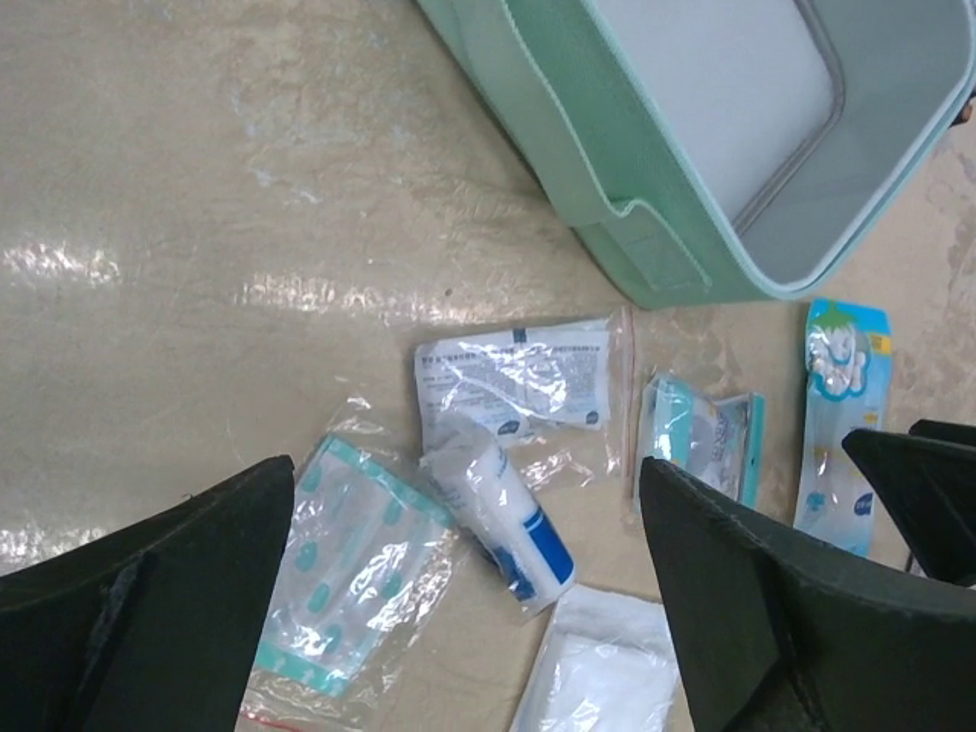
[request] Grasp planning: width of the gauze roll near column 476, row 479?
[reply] 2.9 cm
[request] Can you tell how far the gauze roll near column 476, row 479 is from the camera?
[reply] 23.2 cm
